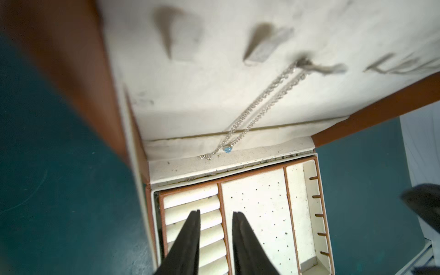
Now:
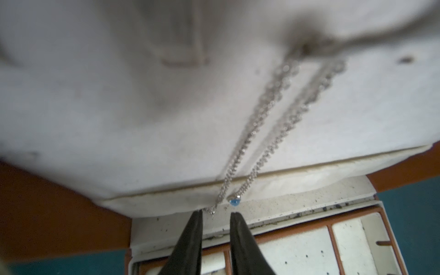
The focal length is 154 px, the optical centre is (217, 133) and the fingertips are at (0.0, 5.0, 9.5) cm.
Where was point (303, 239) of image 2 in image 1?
[268, 175]
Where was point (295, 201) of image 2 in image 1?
[265, 152]
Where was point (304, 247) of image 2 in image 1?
[268, 180]
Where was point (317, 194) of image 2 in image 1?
[280, 147]
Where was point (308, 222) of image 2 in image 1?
[272, 165]
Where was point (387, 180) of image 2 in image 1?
[322, 139]
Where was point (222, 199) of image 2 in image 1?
[220, 148]
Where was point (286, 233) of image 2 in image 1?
[258, 172]
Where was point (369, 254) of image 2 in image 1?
[304, 186]
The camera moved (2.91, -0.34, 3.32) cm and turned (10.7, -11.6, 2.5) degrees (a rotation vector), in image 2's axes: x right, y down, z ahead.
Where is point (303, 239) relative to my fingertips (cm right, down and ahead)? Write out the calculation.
Same point in image 1: (268, 175)
Lens distortion: small, but non-square pixels can throw off triangulation
Depth by eye ≈ 12.4 cm
Right of the camera ≈ 7.0 cm
Down from the camera ≈ 8.0 cm
Offset = (right, down, depth) − fingertips = (7.0, 8.0, 12.4) − (0.0, 5.0, 9.5) = (7.0, 3.0, 2.9) cm
If I closed now, would that point be between the fingertips? no
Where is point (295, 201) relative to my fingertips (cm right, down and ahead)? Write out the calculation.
Same point in image 1: (265, 152)
Lens distortion: small, but non-square pixels can throw off triangulation
Depth by eye ≈ 13.1 cm
Right of the camera ≈ 6.6 cm
Down from the camera ≈ 5.5 cm
Offset = (right, down, depth) − fingertips = (6.6, 5.5, 13.1) − (0.0, 5.0, 9.5) = (6.6, 0.5, 3.6) cm
If I closed now, would that point be between the fingertips? no
